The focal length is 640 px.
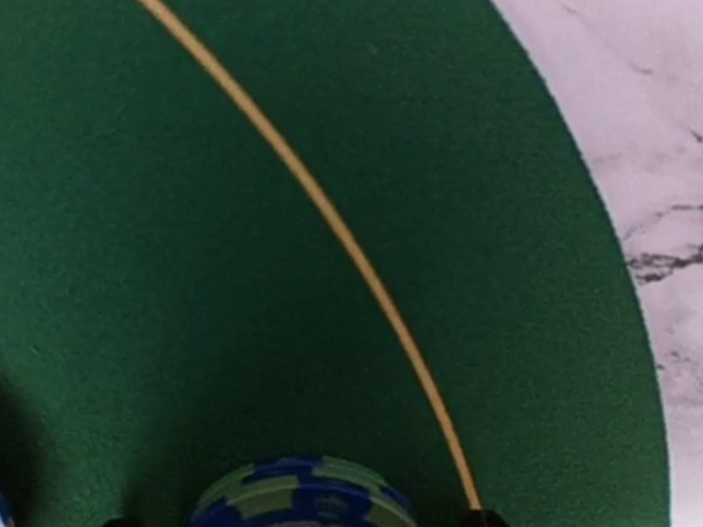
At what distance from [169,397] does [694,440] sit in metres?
0.092

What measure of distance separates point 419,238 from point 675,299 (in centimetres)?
4.7

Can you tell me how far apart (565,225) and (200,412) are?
6.0 cm

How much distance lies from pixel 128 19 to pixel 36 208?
29 mm

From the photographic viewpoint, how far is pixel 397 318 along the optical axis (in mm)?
91

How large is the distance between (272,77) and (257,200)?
0.055ft

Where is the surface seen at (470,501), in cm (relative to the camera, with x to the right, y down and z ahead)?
(2.0, 3.9, 9.9)

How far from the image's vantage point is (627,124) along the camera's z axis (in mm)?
92

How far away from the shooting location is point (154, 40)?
0.079 m

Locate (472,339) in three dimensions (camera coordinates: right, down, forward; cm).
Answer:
(1.8, 1.1, 9.3)

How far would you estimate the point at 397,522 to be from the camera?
0.087 meters

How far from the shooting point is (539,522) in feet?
0.334

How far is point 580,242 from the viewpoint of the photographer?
92mm

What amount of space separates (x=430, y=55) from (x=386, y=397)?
49 mm

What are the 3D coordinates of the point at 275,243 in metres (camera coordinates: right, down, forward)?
(-0.010, -0.003, 0.087)

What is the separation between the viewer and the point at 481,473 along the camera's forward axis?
0.098 meters

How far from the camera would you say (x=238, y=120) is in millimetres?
83

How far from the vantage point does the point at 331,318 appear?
90 mm
